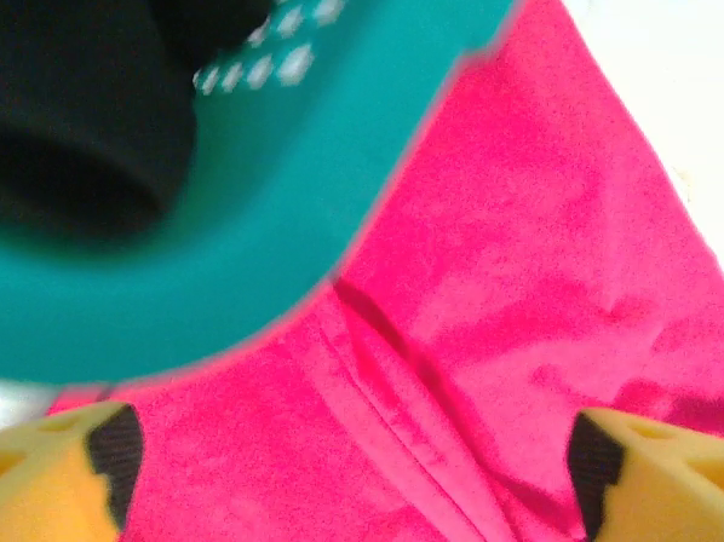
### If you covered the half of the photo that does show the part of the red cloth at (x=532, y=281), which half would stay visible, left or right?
left

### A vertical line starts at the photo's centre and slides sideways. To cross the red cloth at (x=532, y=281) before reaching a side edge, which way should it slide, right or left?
right

